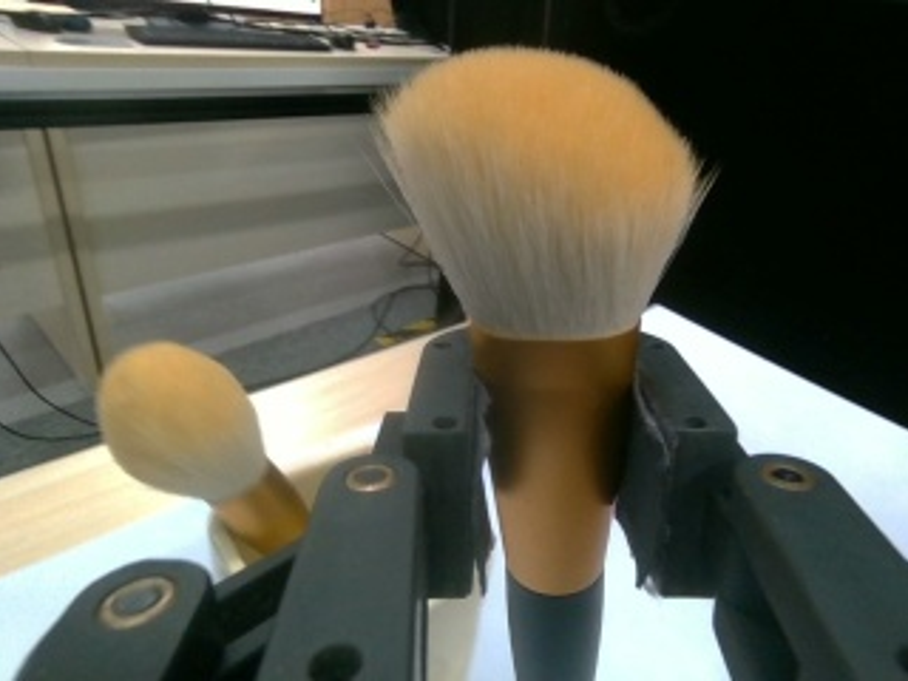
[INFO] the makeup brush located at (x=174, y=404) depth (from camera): 7.0 in.
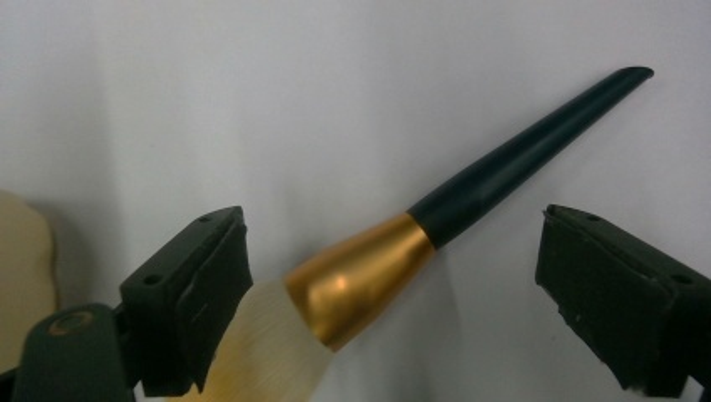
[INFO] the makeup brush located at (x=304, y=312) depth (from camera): 4.3 in.
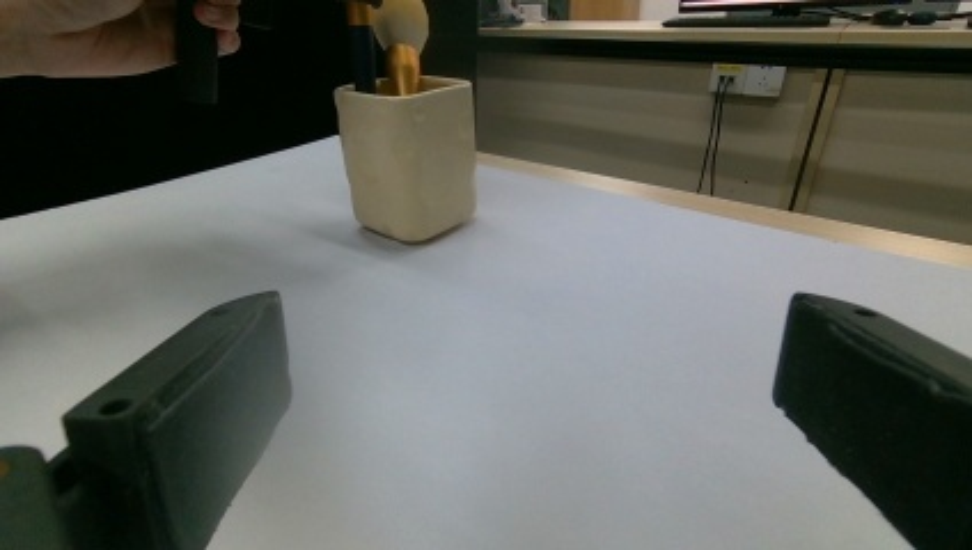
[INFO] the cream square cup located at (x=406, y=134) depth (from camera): 13.1 in.
